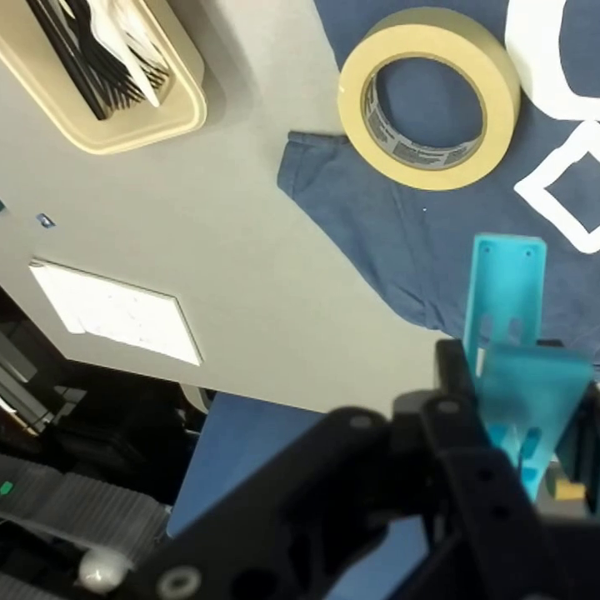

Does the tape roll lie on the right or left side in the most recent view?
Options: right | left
right
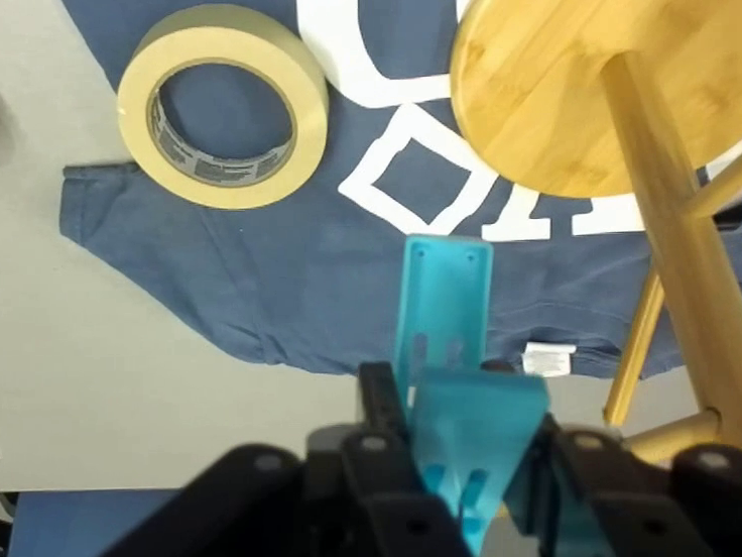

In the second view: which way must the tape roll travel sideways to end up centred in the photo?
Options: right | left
right
